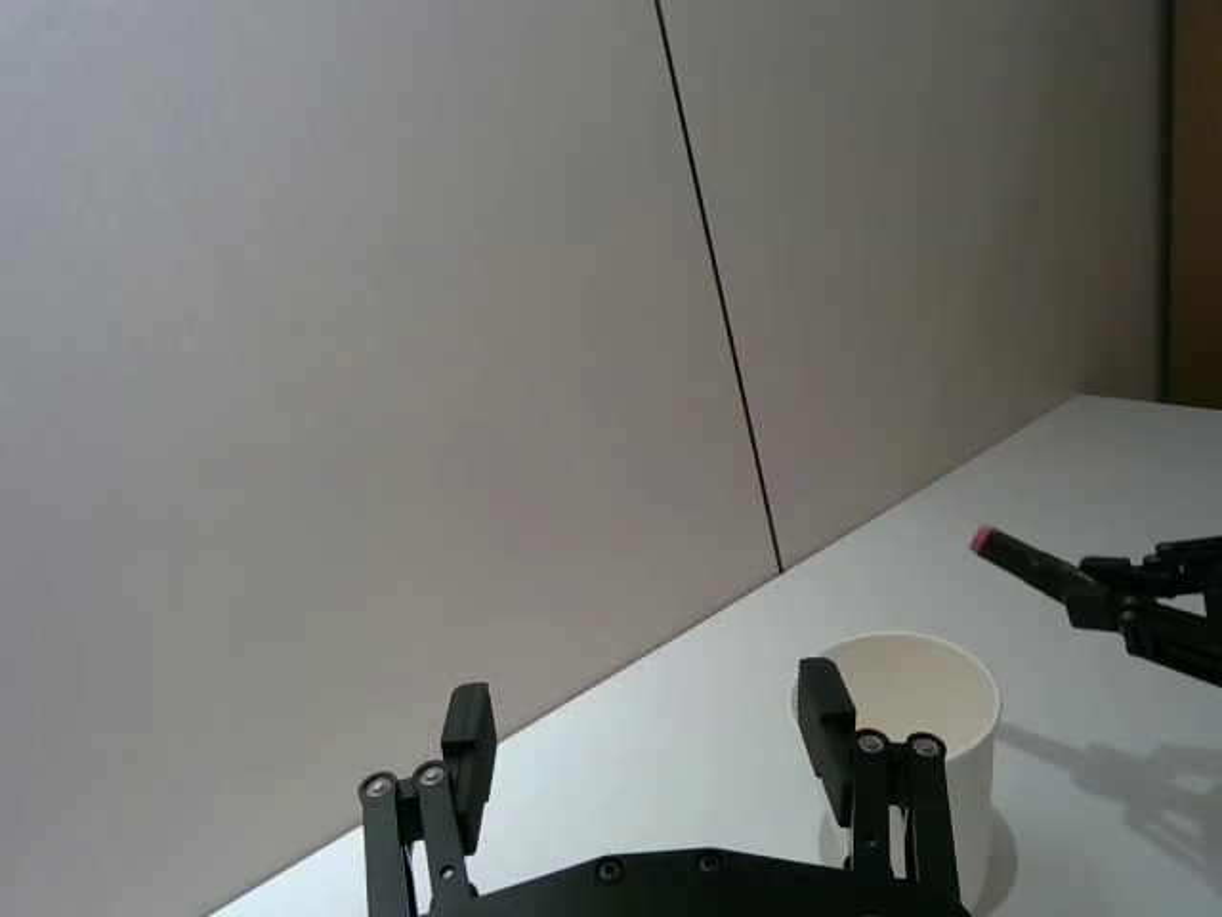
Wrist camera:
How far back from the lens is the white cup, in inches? 14.4 inches
